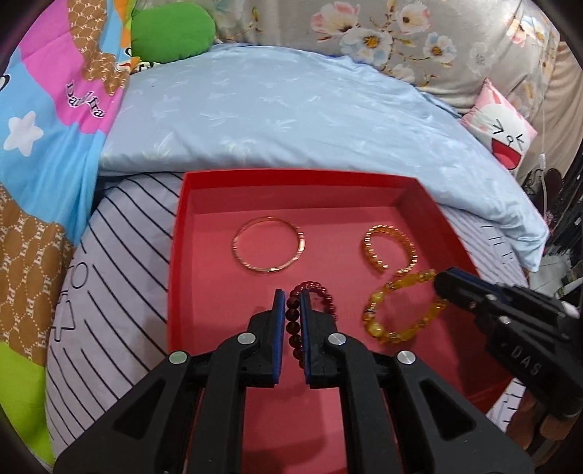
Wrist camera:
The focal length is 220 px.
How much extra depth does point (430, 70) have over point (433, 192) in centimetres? 40.4
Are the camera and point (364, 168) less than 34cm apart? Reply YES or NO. YES.
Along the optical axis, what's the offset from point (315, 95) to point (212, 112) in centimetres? -10.7
